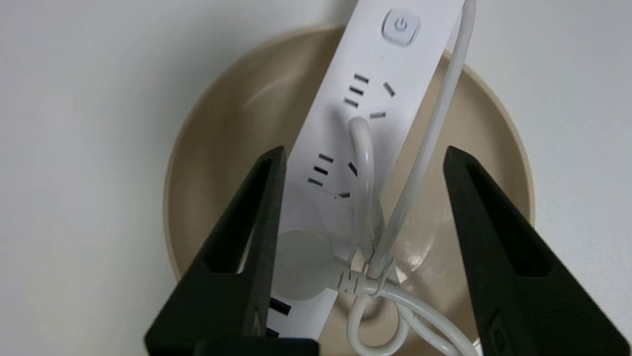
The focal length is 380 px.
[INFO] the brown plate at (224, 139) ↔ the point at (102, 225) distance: 10.6 cm.
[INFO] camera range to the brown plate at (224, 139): 24.4 cm.
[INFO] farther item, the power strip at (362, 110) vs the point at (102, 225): The point at (102, 225).
